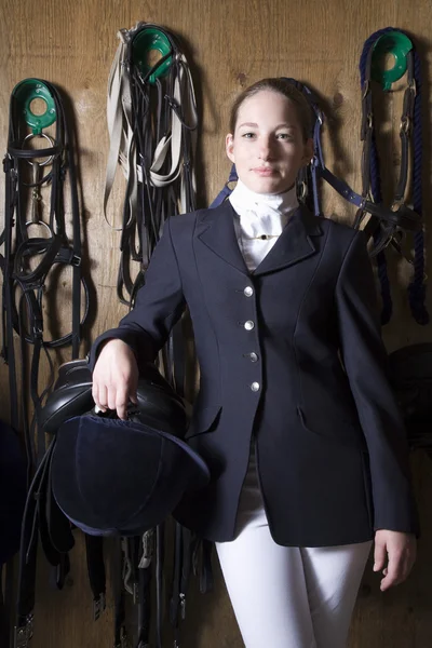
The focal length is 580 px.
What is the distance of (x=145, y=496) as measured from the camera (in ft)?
3.34

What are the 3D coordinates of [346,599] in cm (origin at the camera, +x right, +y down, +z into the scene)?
(24, 52, 108)

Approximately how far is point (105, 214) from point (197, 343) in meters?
0.61

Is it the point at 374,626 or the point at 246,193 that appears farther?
the point at 374,626

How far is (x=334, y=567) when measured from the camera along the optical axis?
1.05 meters

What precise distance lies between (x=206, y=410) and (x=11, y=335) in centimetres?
81

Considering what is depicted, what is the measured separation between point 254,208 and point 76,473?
0.59 meters

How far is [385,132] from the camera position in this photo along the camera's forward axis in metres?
1.66

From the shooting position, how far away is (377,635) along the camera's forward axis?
177cm

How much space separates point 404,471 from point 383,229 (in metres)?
0.75

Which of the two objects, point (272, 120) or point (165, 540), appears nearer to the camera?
point (272, 120)

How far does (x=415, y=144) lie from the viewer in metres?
1.62

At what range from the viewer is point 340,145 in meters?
1.67

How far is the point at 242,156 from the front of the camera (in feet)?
3.52

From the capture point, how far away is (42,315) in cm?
172

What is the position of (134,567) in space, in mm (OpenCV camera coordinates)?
(-228, 681, 1616)

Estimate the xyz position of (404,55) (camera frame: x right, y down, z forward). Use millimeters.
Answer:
(526, -749, 1614)

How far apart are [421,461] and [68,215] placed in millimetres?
1275

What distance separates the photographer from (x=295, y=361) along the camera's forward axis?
1.06m

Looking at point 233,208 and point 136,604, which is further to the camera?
point 136,604

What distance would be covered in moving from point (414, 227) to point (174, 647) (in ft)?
4.60
